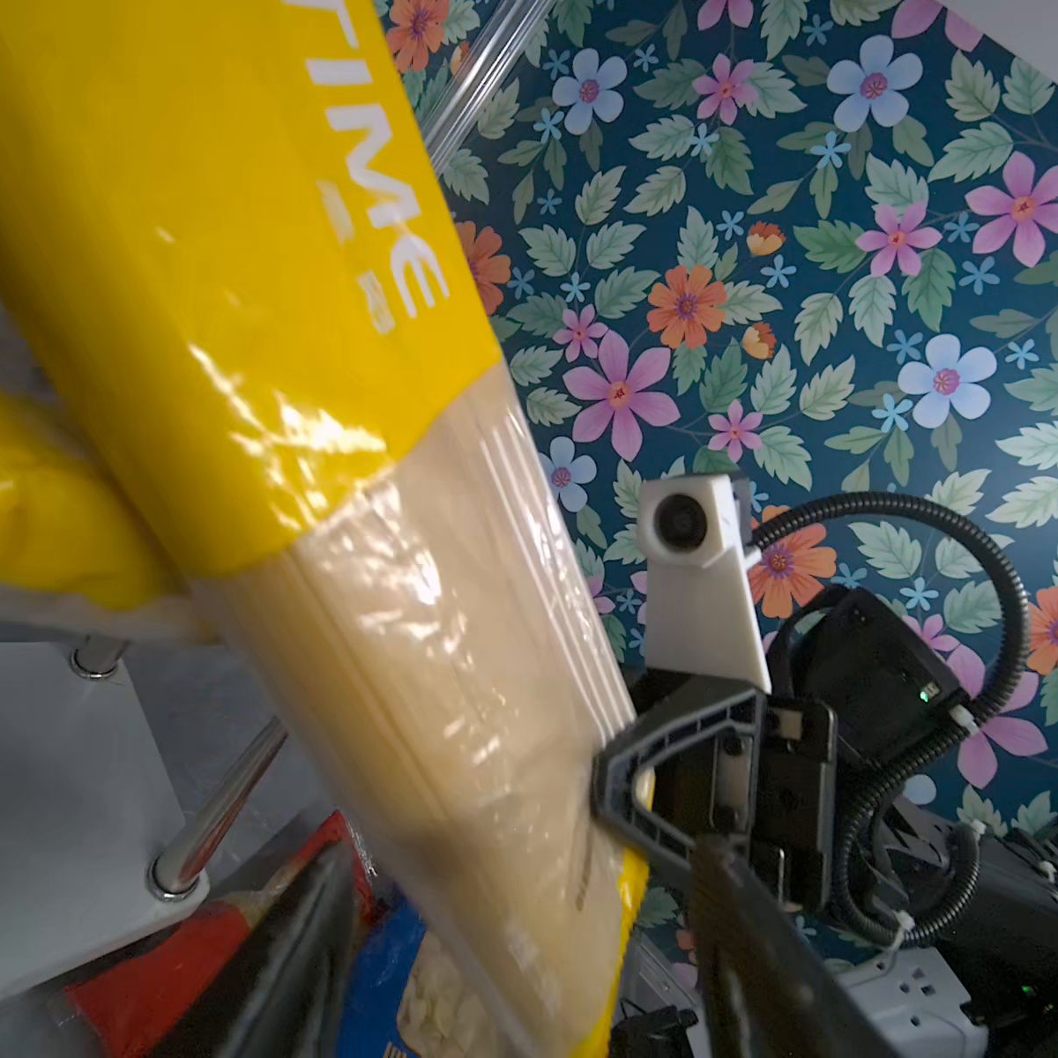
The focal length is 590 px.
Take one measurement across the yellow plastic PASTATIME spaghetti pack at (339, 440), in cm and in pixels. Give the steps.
Physical size ≈ 7.2 cm
Edges: (168, 552), (495, 340)
Size in pixels = √((495 - 168)² + (552 - 340)²) = 390 px
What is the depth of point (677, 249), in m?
0.676
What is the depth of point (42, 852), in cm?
32.0
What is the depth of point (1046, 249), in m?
0.582
